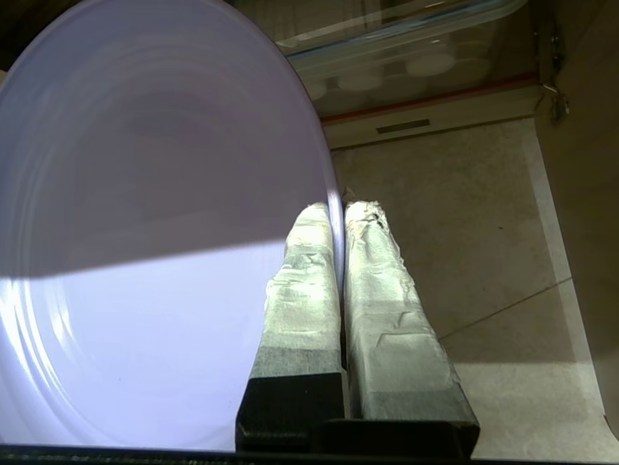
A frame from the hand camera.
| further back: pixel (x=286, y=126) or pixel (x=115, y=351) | pixel (x=115, y=351) |
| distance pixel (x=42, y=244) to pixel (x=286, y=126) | 13.5 centimetres |
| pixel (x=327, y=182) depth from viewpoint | 11.8 centimetres |
